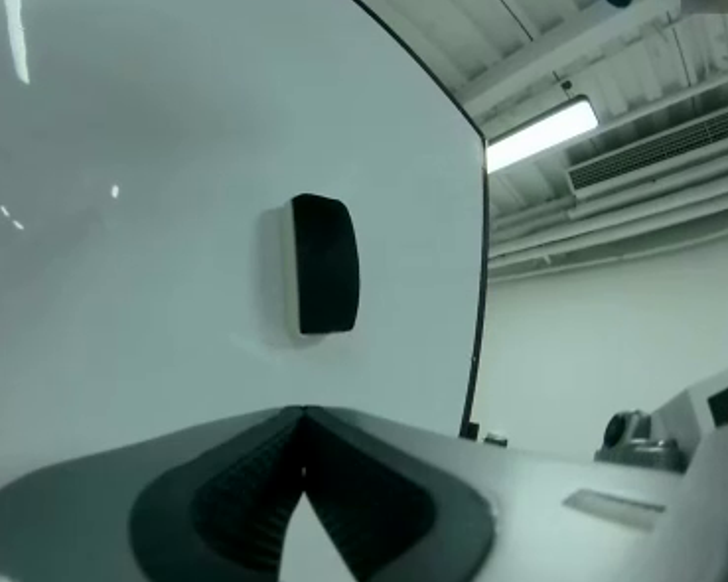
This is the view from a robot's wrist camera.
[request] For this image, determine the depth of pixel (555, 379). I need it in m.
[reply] Its depth is about 2.031 meters.
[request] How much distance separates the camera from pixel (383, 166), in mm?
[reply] 322 millimeters.
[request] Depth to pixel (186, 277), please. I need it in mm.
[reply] It's roughly 169 millimeters from the lens.
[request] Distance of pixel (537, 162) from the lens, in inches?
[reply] I'd estimate 70.2 inches.
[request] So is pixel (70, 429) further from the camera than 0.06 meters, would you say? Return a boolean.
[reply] True
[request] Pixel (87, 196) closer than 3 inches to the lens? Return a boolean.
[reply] False
